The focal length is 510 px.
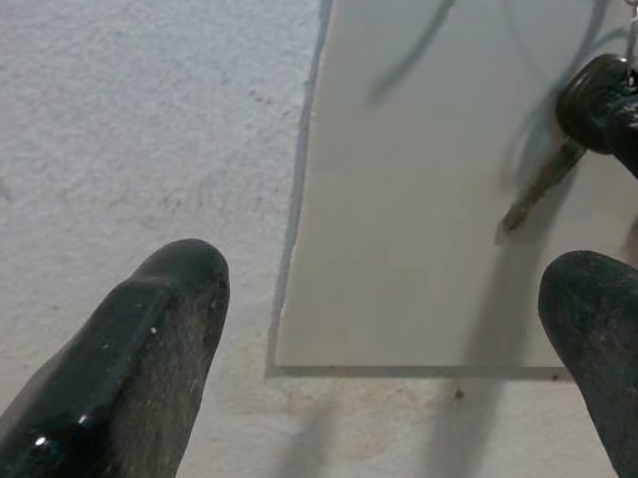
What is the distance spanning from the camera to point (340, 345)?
0.698 ft

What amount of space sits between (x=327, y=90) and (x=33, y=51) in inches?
3.58

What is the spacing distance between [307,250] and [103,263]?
0.073 meters

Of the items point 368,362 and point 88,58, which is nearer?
point 88,58

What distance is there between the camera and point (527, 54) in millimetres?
175

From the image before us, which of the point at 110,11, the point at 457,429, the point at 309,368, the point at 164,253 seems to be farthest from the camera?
the point at 457,429

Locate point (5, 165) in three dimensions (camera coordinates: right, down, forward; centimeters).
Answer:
(-10.0, -2.4, 16.8)

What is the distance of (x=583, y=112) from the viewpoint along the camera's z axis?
183mm

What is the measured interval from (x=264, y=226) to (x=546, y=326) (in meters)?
0.112

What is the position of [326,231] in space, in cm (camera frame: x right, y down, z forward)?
(0.3, -0.3, 19.2)

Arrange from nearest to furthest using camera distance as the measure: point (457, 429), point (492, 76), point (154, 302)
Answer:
point (154, 302) < point (492, 76) < point (457, 429)

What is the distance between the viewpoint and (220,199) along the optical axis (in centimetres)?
18.3

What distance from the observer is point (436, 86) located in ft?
0.577

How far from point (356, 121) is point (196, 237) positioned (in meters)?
0.071

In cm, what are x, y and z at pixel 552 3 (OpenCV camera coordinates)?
(8.1, -8.2, 17.0)

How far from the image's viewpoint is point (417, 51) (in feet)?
0.561

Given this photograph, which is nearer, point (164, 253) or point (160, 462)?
point (160, 462)

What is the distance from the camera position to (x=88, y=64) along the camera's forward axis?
0.160 metres

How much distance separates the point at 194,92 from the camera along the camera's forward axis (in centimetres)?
16.8

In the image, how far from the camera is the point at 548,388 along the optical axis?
24.4 centimetres

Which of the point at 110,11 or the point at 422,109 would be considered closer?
the point at 110,11

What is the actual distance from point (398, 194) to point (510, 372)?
11.0cm
